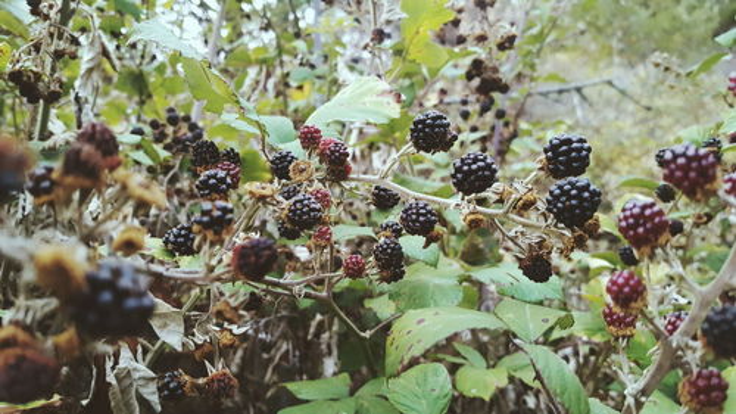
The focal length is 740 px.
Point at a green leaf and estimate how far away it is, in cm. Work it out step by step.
Location: (430, 332)
Opposite edges: (386, 348), (490, 314)
Size in the image = sqrt((490 - 386)**2 + (348 - 314)**2) = 109 px
Physical size ~ 3.8 cm
Depth = focal length * physical size / size in the image = 740 * 3.8 / 109 = 25.8 cm
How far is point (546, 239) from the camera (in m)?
0.25
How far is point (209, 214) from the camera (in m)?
0.20
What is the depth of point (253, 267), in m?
0.19
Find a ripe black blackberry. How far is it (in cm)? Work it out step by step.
Location: (114, 301)
Opposite edges: (77, 324), (144, 282)
Size in the image = sqrt((144 - 77)**2 + (324 - 282)**2) = 79 px
Physical size ~ 1.6 cm
Depth = focal length * physical size / size in the image = 740 * 1.6 / 79 = 15.0 cm
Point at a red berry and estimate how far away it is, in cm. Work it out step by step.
Location: (691, 170)
Opposite edges: (664, 152), (711, 184)
Size in the image = sqrt((711 - 664)**2 + (184 - 152)**2) = 57 px
Physical size ~ 1.4 cm
Depth = focal length * physical size / size in the image = 740 * 1.4 / 57 = 18.2 cm
